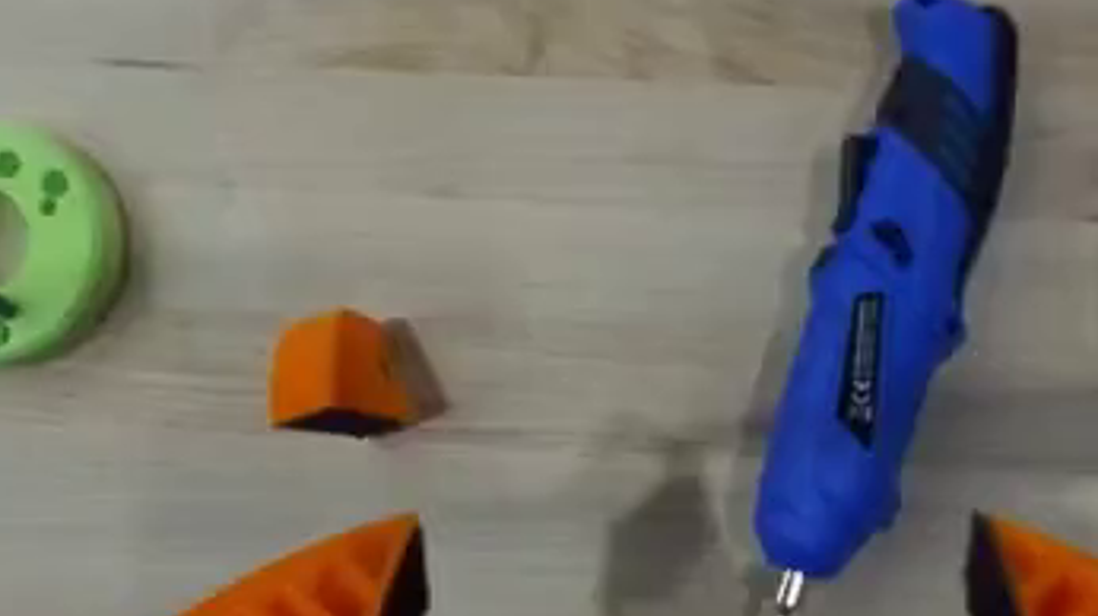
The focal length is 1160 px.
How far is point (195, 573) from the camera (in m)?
0.436
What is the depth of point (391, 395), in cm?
39.4
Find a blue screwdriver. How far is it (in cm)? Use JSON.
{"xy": [921, 166], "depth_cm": 38.9}
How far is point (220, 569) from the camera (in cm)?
43.5
